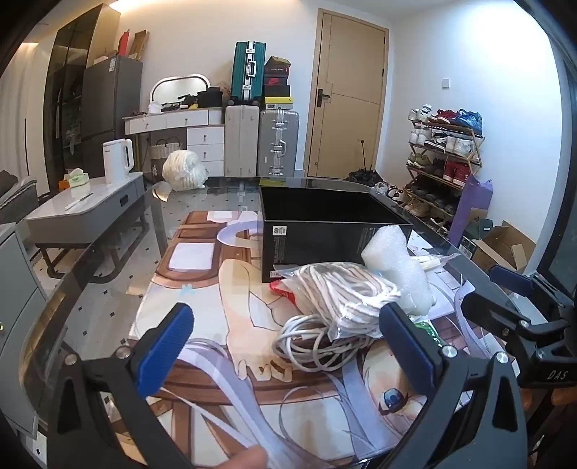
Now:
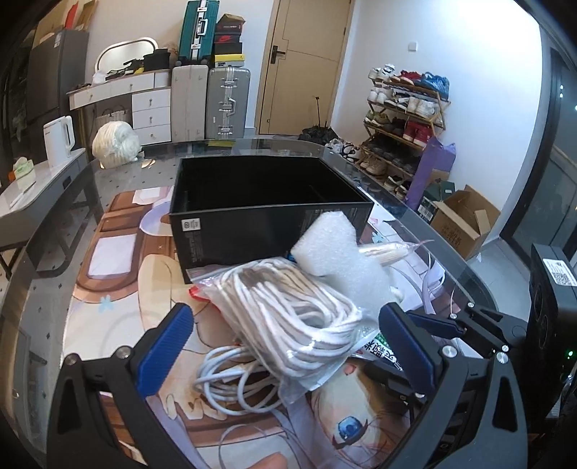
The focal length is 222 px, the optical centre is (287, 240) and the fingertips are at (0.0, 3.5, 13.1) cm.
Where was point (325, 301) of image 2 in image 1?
[375, 284]
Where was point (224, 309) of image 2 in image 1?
[299, 290]
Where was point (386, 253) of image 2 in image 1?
[423, 263]
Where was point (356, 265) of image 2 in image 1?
[407, 264]
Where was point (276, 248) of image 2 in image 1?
[337, 257]
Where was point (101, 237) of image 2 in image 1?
[180, 242]
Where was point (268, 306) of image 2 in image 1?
[332, 282]
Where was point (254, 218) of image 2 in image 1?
[324, 232]
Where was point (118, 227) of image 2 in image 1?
[195, 236]
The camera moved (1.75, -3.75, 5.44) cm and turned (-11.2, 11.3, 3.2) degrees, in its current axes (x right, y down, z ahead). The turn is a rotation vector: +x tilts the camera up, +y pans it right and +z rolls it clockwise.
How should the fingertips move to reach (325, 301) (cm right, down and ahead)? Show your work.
Same point in image 1: (375, 284)
Lens distortion: small
With the camera's turn undone = (375, 284) rotated by (11.2, -11.3, -3.2) degrees = (327, 235)
Shift in y = 235 − 301 = -66 px
Pixels from centre = 235 − 240 = -5 px
Depth = (focal length × move down − pixels from centre × move ahead) / shift = (222 × (-3.75) − (-5) × 5.44) / (-66) = (-832.5 − (-27.2)) / (-66) = -805.3 / (-66) = 12.2 cm
Right of the camera ≈ 2.2 cm
Down from the camera ≈ 3.5 cm
Offset = (right, down, depth) − fingertips = (2.2, 3.5, 12.2) − (0.0, 3.5, 13.1) = (2.2, 0.0, -0.9) cm
If I closed now, would that point be between the fingertips? maybe
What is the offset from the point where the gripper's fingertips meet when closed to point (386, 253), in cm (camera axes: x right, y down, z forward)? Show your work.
Same point in image 1: (423, 263)
Lens distortion: large, but it mostly cancels out here
With the camera's turn undone = (423, 263) rotated by (11.2, -11.3, -3.2) degrees = (369, 213)
Shift in y = 213 − 253 = -40 px
Pixels from centre = 213 − 240 = -27 px
Depth = (focal length × move down − pixels from centre × move ahead) / shift = (222 × (-3.75) − (-27) × 5.44) / (-40) = (-832.5 − (-146.88)) / (-40) = -685.62 / (-40) = 17.1 cm
Right of the camera ≈ 8.2 cm
Down from the camera ≈ 1.1 cm
Offset = (right, down, depth) − fingertips = (8.2, 1.1, 17.1) − (0.0, 3.5, 13.1) = (8.2, -2.4, 4.0) cm
If I closed now, would that point be between the fingertips? no
